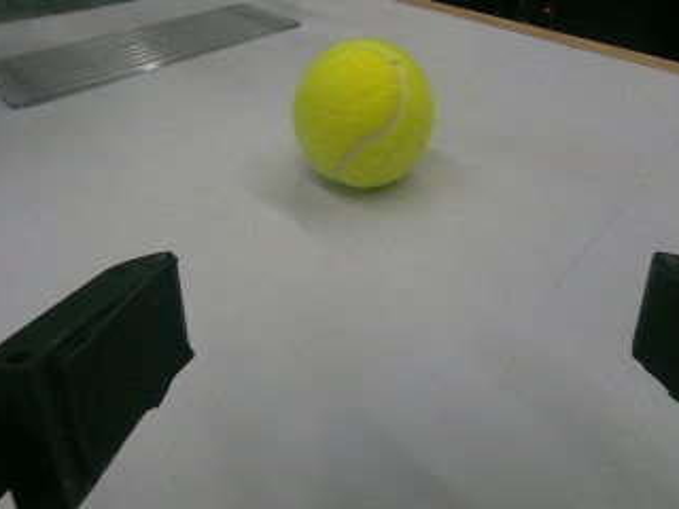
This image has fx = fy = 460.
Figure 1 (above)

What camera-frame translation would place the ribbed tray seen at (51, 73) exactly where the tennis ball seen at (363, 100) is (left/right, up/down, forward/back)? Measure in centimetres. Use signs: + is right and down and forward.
22.2, 6.5, -13.4
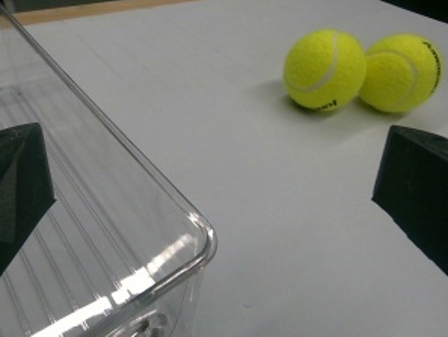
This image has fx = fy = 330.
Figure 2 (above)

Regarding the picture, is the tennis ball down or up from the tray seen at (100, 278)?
up
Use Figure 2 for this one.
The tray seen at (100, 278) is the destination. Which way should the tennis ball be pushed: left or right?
left
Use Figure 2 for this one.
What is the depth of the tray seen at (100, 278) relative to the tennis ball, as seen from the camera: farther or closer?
closer
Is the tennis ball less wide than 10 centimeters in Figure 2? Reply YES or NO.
YES
